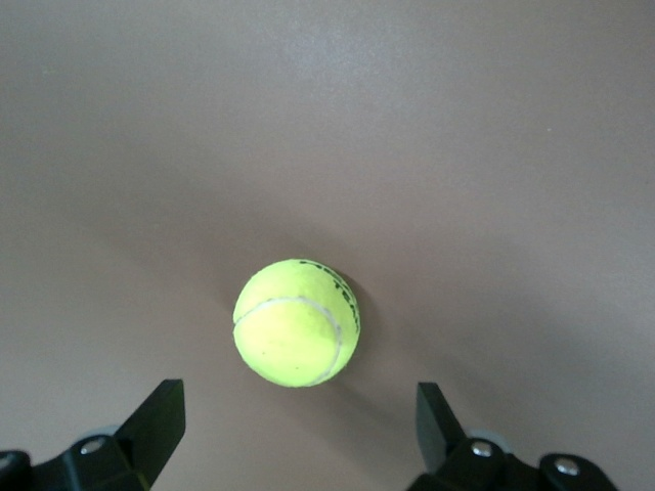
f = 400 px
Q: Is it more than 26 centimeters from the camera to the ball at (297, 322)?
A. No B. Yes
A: A
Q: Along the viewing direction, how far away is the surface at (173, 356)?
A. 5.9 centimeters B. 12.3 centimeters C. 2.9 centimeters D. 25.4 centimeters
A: D
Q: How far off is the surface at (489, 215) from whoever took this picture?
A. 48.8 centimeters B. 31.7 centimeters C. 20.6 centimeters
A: C
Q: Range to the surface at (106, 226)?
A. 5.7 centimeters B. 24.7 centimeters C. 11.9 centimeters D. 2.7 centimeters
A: B
